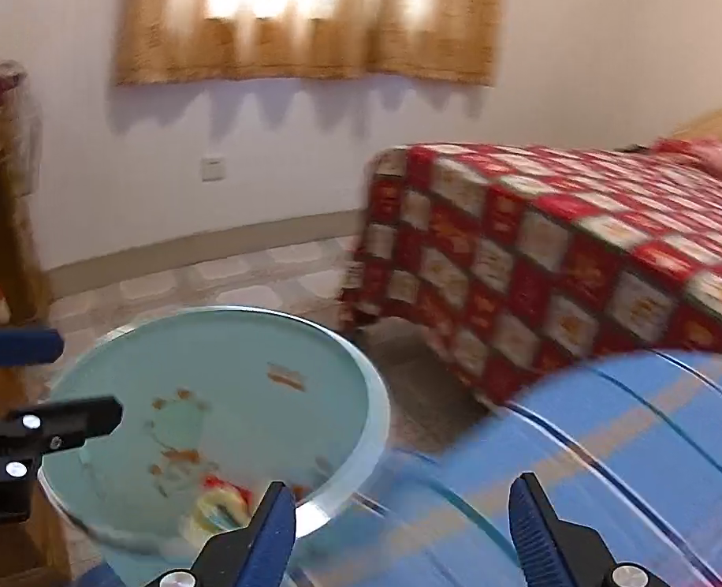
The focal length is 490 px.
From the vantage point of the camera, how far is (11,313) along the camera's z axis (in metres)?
1.13

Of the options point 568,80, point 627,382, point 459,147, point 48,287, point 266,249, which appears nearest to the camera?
point 627,382

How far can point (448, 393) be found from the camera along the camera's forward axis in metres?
1.19

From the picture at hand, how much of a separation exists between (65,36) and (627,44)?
273.9cm

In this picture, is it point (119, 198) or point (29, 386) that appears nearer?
point (29, 386)

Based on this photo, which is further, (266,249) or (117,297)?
(266,249)

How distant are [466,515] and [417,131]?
203.8cm

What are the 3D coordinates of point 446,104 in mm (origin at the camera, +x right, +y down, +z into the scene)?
(367, -861, 2059)

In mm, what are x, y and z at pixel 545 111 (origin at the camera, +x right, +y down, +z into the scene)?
(961, -1008, 2362)

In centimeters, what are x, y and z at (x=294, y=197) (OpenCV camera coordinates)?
(-26.5, -38.4, 190.6)

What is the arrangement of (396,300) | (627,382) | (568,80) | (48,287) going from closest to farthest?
(627,382)
(396,300)
(48,287)
(568,80)

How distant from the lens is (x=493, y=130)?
7.417ft

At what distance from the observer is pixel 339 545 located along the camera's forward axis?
0.19 metres

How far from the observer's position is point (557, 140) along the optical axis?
2505 mm

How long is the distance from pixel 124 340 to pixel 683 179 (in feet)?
5.24

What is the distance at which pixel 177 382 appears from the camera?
0.37 meters

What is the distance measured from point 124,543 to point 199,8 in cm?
158.7

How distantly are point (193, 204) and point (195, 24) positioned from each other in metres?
0.66

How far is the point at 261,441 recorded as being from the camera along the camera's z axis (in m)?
0.40

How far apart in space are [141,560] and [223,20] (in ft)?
5.33

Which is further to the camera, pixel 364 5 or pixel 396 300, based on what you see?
pixel 364 5

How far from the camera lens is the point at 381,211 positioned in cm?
112.6

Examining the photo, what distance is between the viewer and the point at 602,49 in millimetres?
2334
